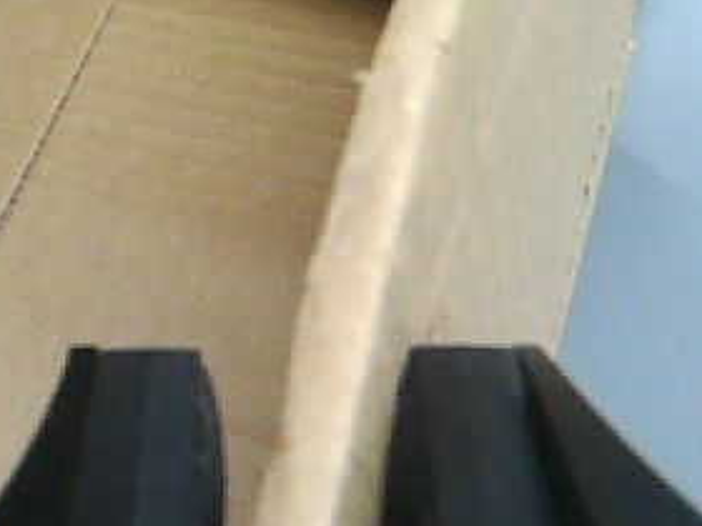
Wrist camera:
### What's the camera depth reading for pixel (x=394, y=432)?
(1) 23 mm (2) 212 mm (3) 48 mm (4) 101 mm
4

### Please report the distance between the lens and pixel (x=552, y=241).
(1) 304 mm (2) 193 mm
2

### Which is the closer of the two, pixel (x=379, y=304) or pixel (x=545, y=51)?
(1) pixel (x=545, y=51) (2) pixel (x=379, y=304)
2

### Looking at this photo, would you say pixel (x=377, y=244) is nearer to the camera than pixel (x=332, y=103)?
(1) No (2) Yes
2

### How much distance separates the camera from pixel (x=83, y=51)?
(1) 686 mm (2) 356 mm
2

